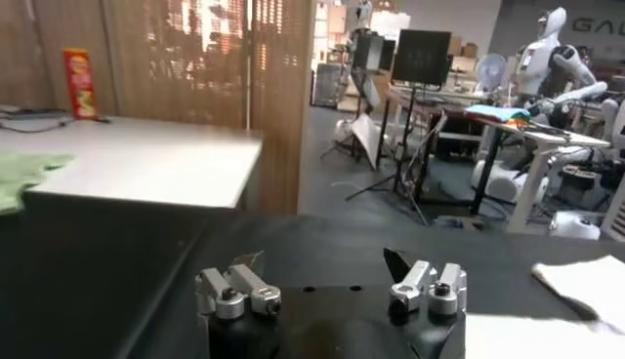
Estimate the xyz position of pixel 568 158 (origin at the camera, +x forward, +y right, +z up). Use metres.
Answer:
(1.621, 1.304, 0.114)

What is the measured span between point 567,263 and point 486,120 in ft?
4.875

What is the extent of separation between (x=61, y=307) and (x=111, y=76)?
106.4cm

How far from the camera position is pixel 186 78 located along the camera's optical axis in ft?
3.861

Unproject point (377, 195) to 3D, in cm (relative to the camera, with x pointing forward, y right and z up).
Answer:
(263.3, 52.6, -12.1)

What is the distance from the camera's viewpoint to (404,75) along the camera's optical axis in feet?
7.063

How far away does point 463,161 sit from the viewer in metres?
3.810

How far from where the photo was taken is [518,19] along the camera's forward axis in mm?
6300

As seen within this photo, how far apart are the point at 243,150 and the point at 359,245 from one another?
51.3 cm

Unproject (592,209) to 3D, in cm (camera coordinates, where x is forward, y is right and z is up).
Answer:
(272.4, 239.4, -24.3)

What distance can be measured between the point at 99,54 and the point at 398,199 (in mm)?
2158

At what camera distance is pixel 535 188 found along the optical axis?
5.487 feet

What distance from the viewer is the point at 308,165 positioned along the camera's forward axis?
3206mm

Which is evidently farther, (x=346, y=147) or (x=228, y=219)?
(x=346, y=147)

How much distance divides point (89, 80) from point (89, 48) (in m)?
0.189

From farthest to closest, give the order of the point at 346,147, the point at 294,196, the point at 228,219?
the point at 346,147
the point at 294,196
the point at 228,219

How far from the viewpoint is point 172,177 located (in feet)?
2.242

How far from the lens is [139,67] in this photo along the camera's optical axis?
3.773 ft

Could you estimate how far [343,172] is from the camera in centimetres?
309.7

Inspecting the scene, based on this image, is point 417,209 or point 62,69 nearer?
point 62,69

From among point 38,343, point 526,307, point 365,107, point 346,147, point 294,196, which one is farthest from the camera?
point 365,107

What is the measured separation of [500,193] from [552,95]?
0.877 metres

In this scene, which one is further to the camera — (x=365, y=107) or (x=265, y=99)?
(x=365, y=107)
